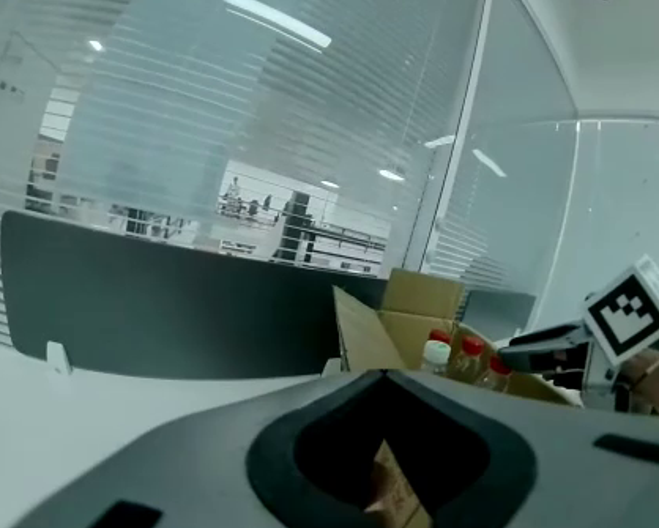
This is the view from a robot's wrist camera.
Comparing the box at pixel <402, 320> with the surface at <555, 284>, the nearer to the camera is the box at pixel <402, 320>.
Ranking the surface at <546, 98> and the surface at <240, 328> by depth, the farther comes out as the surface at <546, 98>.
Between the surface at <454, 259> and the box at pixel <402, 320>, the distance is 35.1 cm.
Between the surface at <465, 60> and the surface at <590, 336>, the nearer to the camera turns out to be the surface at <590, 336>.
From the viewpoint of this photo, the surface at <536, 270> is 102.5 cm away.
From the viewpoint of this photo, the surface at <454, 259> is 66.8 cm away.
